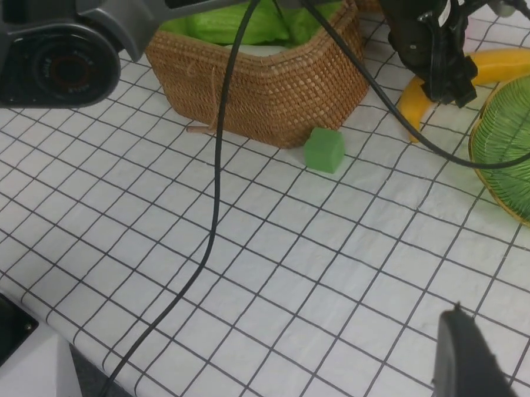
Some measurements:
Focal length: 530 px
The scene depth at the green cube is 591 millimetres.
A grasp on the green cube requires a jaw opening of about 48 millimetres.
